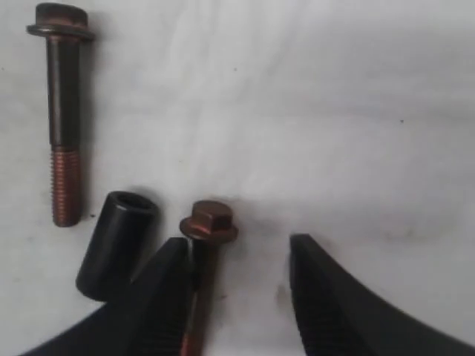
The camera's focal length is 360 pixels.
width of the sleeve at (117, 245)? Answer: Maybe 0.017 m.
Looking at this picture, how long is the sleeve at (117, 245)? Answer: Looks like 0.037 m.
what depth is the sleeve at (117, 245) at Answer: Roughly 0.121 m.
